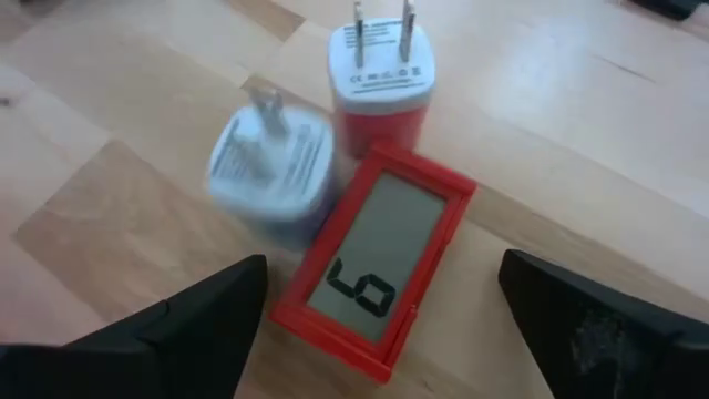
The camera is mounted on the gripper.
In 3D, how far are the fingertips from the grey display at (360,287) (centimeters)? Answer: 1.6
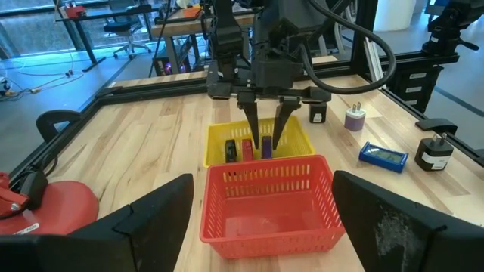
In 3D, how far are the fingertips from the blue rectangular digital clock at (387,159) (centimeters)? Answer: 33.6
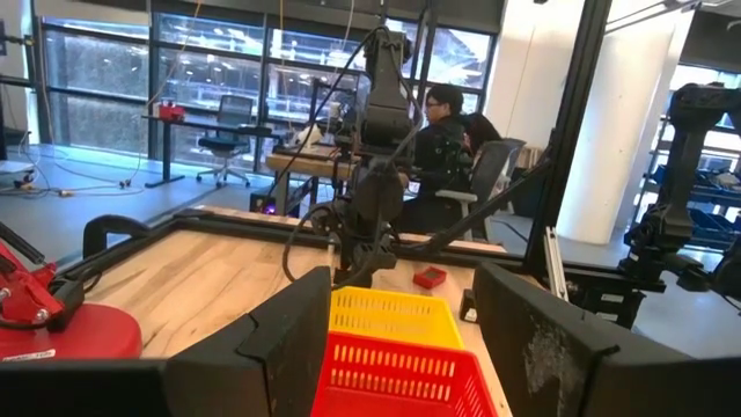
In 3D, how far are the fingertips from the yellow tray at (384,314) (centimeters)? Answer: 37.6
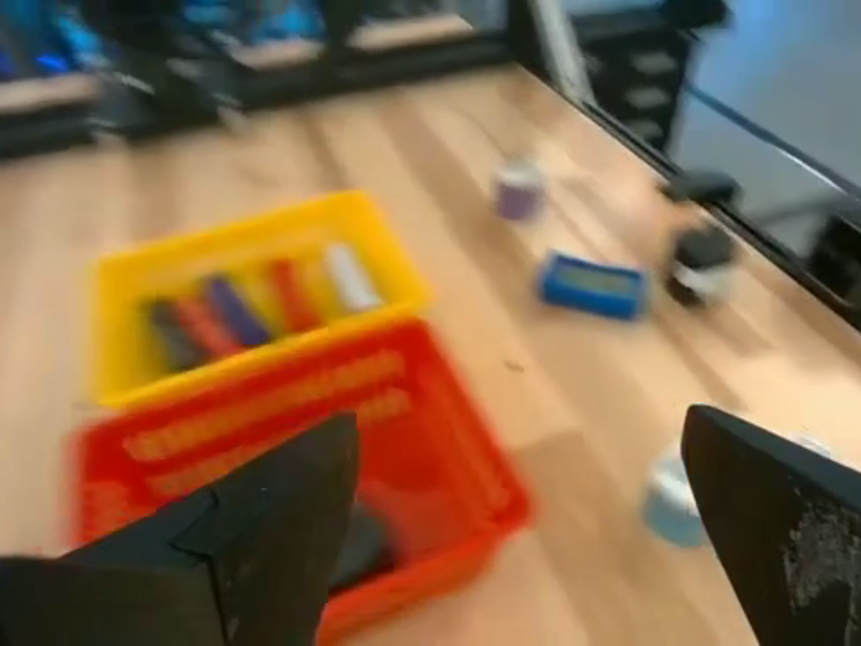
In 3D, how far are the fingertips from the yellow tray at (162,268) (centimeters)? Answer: 28.7
